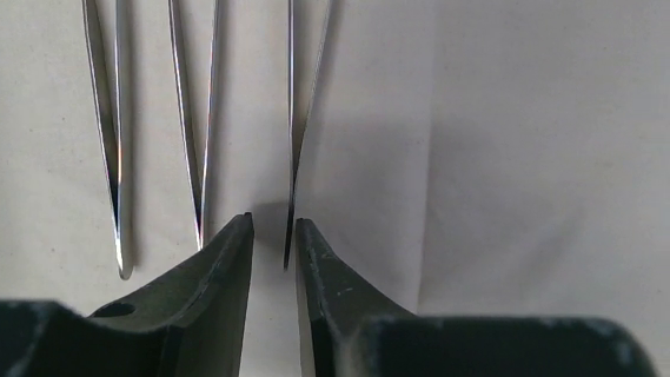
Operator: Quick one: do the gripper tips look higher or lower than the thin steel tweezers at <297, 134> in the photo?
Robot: The gripper tips are lower in the photo.
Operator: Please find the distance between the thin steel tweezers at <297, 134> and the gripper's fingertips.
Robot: Looks like 1.2 inches.
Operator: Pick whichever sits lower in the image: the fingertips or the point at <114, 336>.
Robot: The point at <114, 336> is lower in the image.
